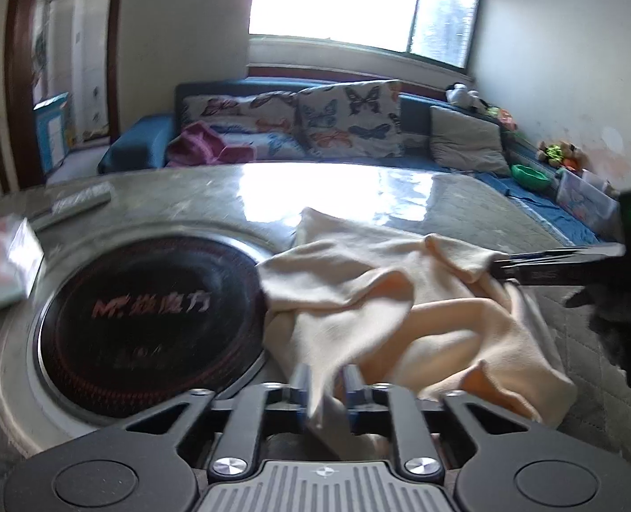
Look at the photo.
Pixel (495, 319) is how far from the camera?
I'd estimate 0.6 feet.
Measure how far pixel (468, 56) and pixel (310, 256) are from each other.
Straight line: 11.1 feet.
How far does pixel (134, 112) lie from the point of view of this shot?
Depth: 5.4 feet.
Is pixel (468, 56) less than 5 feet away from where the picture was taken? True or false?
false
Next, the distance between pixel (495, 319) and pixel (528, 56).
9.5 feet
